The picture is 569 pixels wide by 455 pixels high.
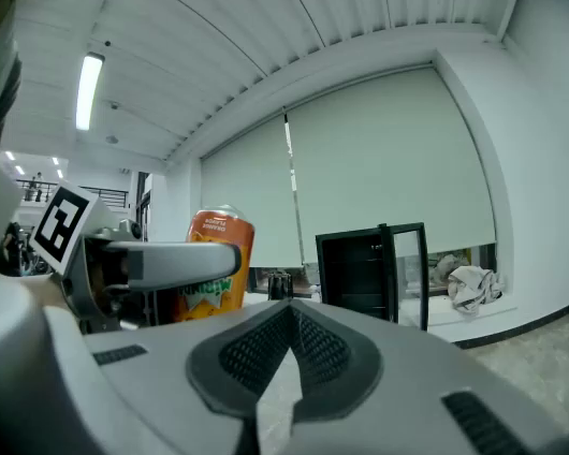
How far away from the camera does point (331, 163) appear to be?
139.1cm

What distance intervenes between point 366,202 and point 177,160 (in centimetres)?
310.1

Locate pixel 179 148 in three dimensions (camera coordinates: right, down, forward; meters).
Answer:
(-1.850, -1.364, 2.424)

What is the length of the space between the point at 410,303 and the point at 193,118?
3109mm

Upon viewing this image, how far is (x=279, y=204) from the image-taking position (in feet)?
5.51

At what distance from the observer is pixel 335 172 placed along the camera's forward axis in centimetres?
137.1

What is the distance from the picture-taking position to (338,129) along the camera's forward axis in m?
1.34

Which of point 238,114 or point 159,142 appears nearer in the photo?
point 238,114

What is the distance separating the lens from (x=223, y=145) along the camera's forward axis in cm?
219.5

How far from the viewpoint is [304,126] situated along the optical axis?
153.4 cm

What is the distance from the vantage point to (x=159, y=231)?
9.816 ft

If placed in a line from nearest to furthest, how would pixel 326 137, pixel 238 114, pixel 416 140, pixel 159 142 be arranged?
1. pixel 416 140
2. pixel 326 137
3. pixel 238 114
4. pixel 159 142

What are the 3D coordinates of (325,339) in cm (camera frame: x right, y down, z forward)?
(2.0, 5.7, 7.1)

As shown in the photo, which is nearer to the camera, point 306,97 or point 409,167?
point 409,167

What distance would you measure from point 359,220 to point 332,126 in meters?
0.95

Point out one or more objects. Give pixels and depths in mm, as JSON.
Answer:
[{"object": "can", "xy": [227, 231], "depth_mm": 137}]

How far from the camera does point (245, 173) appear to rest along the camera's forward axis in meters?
1.95

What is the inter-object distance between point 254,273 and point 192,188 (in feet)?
5.39
